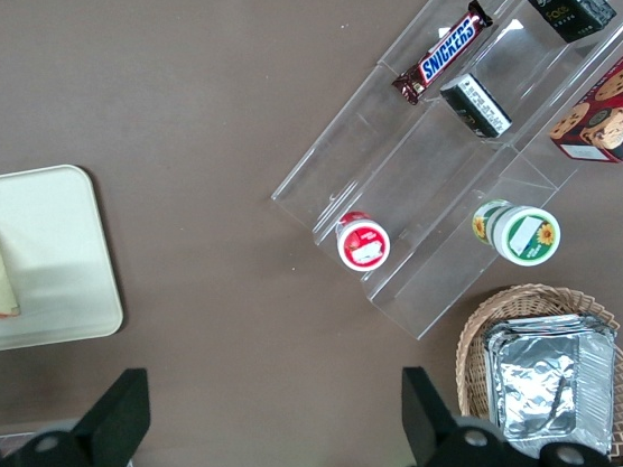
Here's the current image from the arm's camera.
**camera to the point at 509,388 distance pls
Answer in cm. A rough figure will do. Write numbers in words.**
sixty centimetres

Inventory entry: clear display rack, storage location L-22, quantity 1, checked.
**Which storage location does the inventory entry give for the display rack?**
The entry gives storage location L-22.

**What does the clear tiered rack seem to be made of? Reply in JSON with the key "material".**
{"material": "clear plastic"}

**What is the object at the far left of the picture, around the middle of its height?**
It is a white rectangular tray with rounded corners.

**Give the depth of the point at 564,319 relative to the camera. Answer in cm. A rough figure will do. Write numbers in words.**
fifty-nine centimetres

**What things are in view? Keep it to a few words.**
White tray, clear rack, chocolate bar, small boxes, two tubs, wicker basket, foil package, black gripper.

